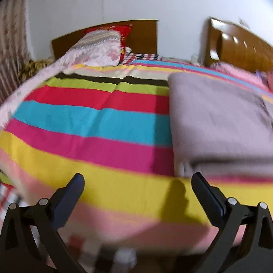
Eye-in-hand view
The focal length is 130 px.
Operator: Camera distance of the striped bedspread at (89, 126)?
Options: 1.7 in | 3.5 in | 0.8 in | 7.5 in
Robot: 7.5 in
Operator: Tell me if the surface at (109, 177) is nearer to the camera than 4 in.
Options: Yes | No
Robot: No
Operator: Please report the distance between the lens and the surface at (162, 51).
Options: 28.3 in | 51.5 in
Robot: 51.5 in
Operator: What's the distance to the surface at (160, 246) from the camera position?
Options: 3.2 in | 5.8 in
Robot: 3.2 in
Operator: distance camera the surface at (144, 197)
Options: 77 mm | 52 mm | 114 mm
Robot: 114 mm
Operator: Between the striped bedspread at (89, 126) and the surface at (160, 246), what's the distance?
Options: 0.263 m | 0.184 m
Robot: 0.184 m
